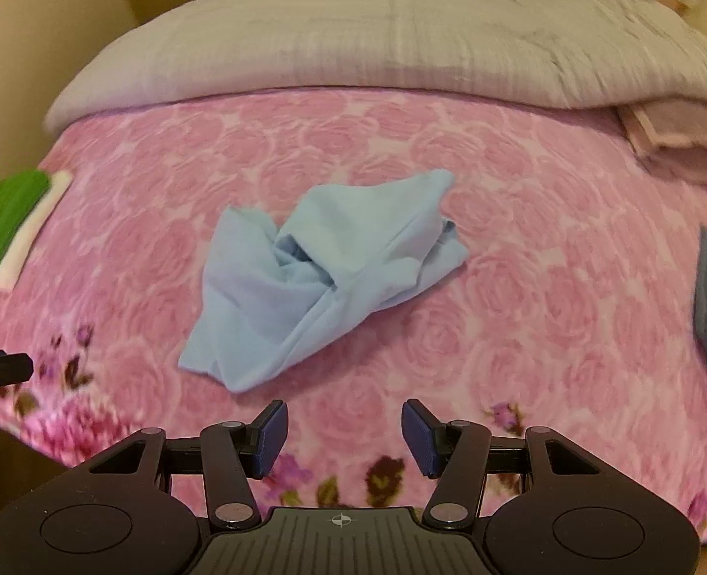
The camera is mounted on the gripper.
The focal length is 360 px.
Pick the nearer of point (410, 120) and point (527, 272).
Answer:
point (527, 272)
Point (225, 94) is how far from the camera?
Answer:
745 mm
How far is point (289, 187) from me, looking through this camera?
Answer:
581 mm
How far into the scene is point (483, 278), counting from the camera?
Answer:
479 mm
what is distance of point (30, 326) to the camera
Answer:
462 mm
